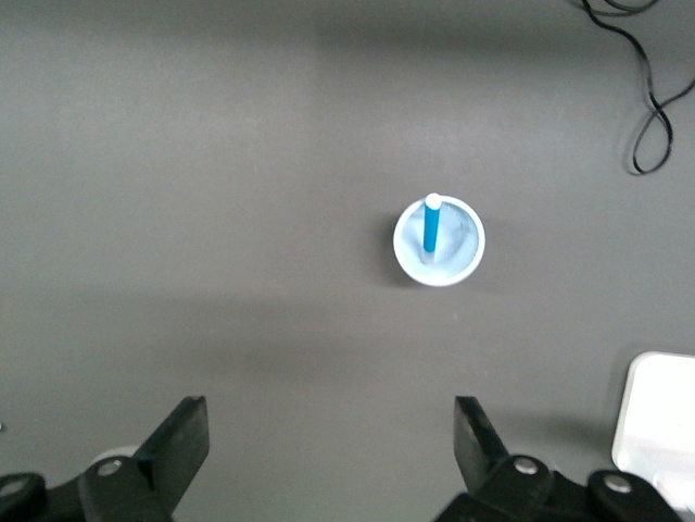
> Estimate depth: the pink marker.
No pink marker in this image
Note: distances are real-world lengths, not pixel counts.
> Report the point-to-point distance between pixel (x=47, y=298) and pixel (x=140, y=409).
About 19.6 centimeters
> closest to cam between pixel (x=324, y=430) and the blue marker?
The blue marker
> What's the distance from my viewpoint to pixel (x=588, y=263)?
About 51.3 centimeters
